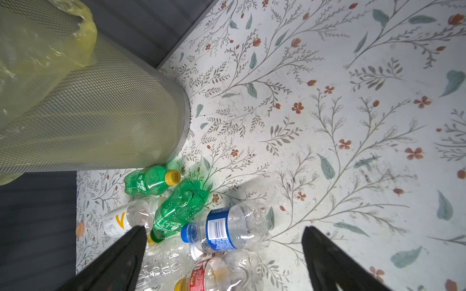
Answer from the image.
Euclidean the green bottle at (149, 181)–the blue-capped bottle at (227, 228) (centimetres) ... 20.4
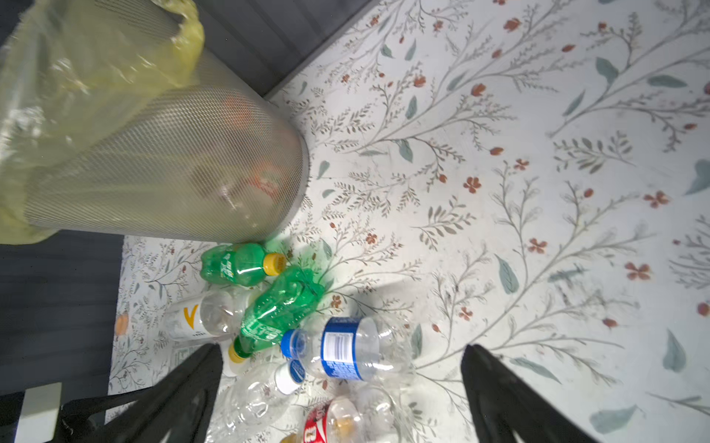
Euclidean the blue-capped bottle at (351, 348)–the green bottle at (233, 263) (centimetres) ... 21.1
